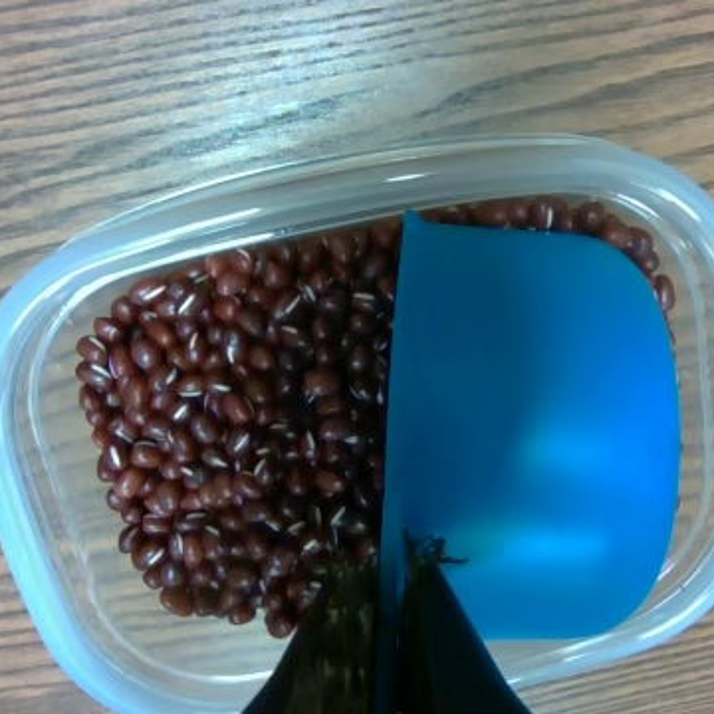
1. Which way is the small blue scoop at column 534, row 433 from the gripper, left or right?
Right.
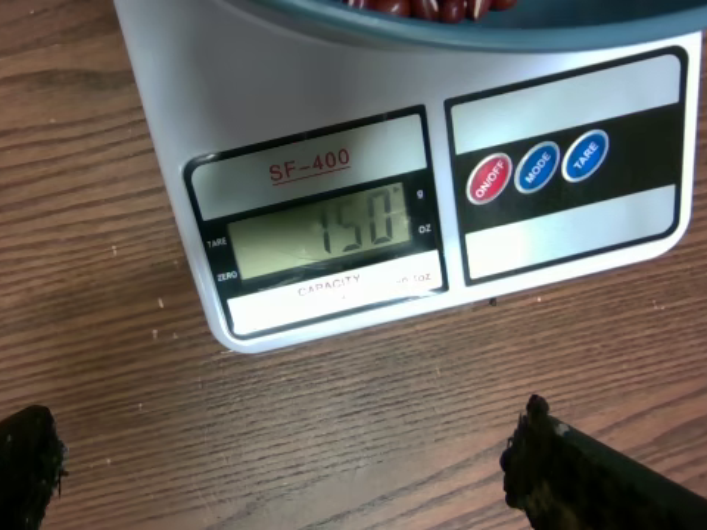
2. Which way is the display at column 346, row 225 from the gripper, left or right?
Right.
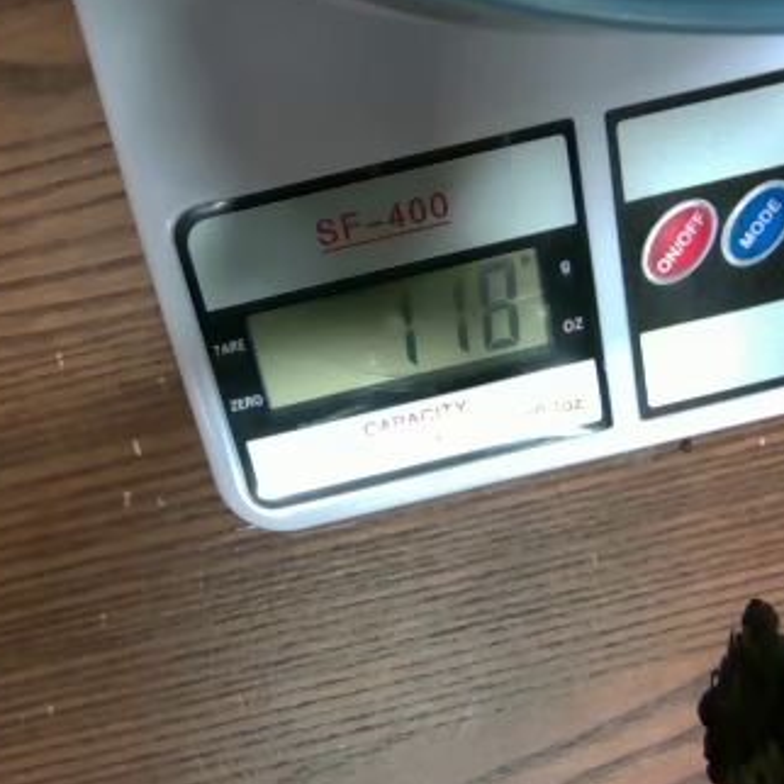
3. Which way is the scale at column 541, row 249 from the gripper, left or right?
Right.
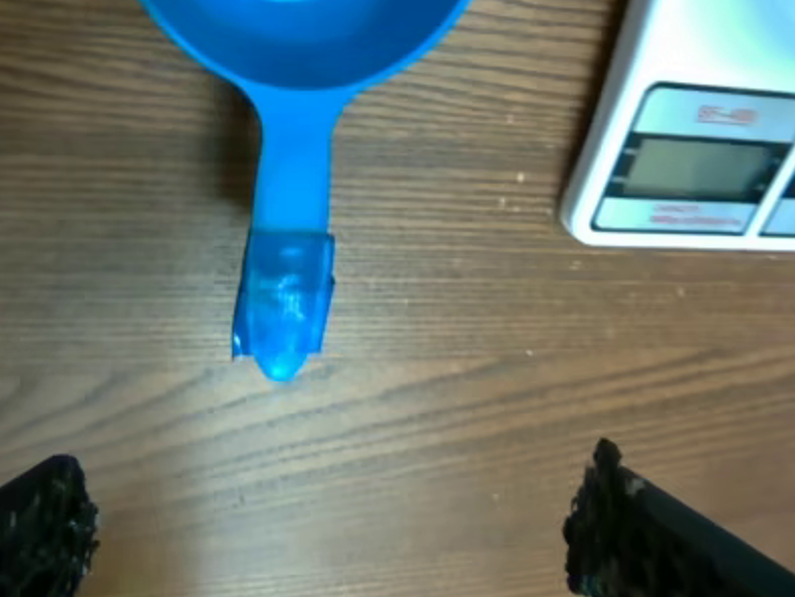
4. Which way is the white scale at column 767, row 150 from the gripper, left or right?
Right.
